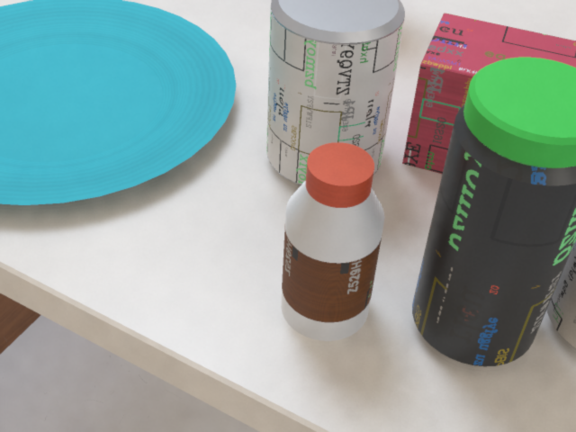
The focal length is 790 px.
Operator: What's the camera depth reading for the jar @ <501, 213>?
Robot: 32.0 cm
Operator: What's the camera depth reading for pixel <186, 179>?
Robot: 48.6 cm
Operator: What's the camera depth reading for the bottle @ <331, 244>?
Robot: 35.4 cm
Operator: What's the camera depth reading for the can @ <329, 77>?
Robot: 42.3 cm
